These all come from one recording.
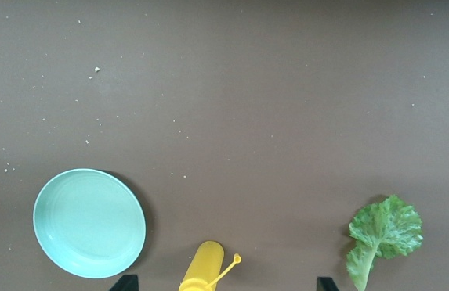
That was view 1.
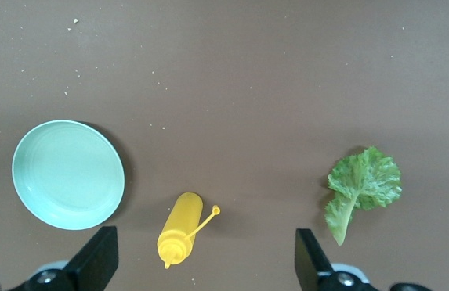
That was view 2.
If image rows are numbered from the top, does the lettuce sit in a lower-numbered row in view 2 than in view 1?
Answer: yes
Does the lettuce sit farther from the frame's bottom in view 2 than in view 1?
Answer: yes
